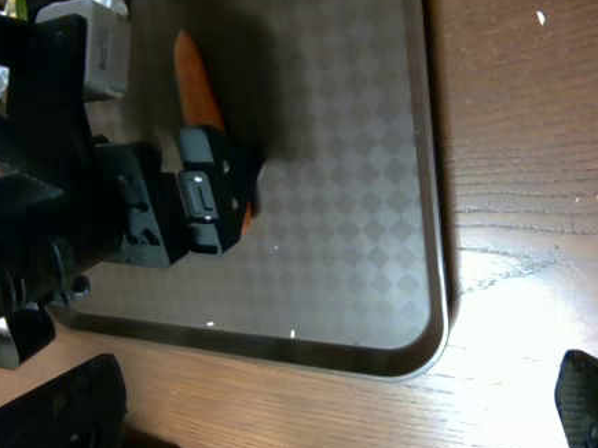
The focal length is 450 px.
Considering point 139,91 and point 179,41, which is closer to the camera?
point 179,41

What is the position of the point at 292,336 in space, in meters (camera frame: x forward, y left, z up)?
(0.330, 0.005, -0.083)

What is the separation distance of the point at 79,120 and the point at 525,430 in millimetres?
301

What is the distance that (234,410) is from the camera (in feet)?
1.277

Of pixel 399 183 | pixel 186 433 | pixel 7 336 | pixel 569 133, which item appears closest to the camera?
pixel 569 133

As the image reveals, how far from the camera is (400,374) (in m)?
0.278

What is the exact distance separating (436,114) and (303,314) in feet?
0.539

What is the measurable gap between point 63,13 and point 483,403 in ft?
1.026

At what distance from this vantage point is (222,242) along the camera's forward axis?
237mm

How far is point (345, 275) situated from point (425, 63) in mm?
139

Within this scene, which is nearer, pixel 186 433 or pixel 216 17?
pixel 216 17

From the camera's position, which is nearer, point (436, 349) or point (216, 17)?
point (436, 349)

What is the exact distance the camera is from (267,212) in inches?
12.28

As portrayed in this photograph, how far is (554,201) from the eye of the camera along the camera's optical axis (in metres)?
0.220

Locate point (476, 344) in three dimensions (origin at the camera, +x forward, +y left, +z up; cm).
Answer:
(26.2, -10.8, -7.3)

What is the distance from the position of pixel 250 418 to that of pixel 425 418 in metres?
0.157

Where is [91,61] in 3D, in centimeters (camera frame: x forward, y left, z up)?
(21.7, 9.7, 7.7)

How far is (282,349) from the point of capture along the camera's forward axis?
334mm

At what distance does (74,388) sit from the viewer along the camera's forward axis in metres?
0.081

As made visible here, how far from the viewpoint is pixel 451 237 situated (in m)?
0.253

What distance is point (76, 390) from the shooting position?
8.1 centimetres

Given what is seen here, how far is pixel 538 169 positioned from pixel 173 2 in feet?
0.828

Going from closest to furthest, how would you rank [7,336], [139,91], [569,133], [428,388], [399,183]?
[569,133], [399,183], [428,388], [139,91], [7,336]
